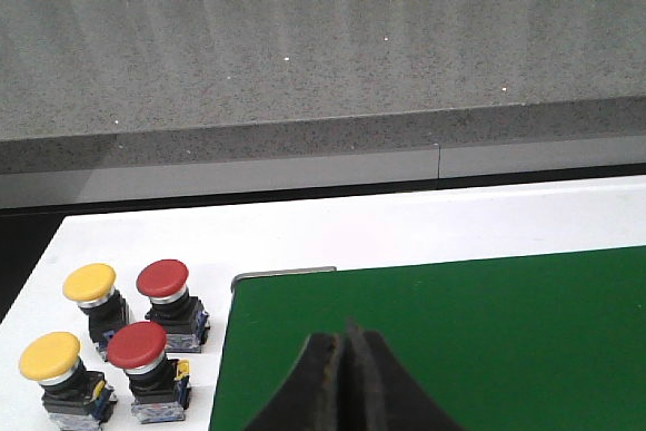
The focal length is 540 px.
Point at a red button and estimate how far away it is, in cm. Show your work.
Pixel: (164, 277)
Edge pixels: (137, 278), (186, 278)
Span in the image = 186 - 137 = 49 px
Physical span ≈ 3.7 cm
Distance from the camera = focal length * physical span / span in the image = 540 * 3.7 / 49 = 40.8 cm
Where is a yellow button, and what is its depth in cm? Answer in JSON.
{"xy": [49, 356], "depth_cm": 35.6}
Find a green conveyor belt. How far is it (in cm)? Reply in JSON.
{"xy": [552, 351], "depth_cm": 33.5}
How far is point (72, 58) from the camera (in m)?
0.708
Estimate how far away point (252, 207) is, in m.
0.592
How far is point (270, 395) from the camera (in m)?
0.316
